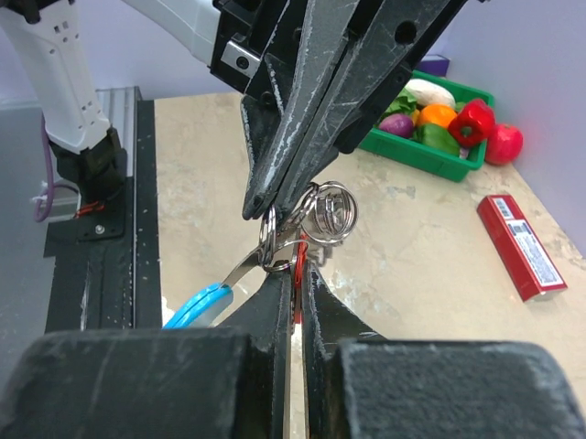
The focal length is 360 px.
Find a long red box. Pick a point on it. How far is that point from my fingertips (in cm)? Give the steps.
Where the fingertips would meet: pixel (296, 268), depth ≈ 14.9 cm
Long red box: pixel (534, 273), depth ≈ 54.4 cm
Forward = object depth − fingertip depth = 54.4 − 14.9 = 39.5 cm
Right of the fingertips ≈ 35.9 cm
Down from the fingertips ≈ 5.7 cm
Straight-line distance = √(forward² + right² + down²) = √(39.5² + 35.9² + 5.7²) = 53.7 cm
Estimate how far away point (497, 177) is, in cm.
71.2
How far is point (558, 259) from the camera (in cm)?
61.3
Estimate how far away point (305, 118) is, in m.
0.114
